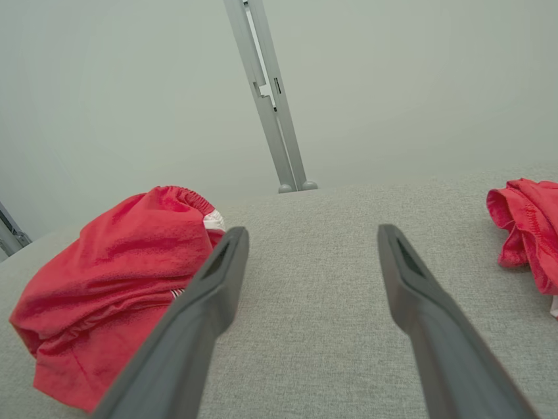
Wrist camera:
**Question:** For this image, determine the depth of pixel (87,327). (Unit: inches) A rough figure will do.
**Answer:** Approx. 9 in

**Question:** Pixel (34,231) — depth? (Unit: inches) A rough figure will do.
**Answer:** Approx. 48 in

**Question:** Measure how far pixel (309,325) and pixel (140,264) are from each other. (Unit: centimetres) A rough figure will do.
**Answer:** Approx. 14 cm

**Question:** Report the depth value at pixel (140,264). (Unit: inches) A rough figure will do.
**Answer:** Approx. 10 in

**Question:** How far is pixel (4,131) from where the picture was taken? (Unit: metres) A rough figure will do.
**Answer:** Approx. 1.01 m

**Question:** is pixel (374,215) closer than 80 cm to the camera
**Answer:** Yes

